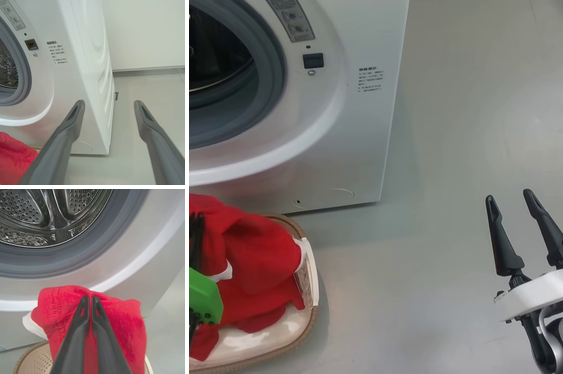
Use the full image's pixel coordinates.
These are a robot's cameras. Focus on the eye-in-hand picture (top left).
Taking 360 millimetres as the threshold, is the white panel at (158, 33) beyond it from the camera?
yes
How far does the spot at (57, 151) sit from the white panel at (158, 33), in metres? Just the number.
0.867
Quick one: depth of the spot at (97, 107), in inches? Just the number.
15.2
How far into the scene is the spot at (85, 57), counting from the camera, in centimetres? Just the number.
30.9
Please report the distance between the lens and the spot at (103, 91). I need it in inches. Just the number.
19.0
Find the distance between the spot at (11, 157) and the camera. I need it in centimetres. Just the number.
32.2
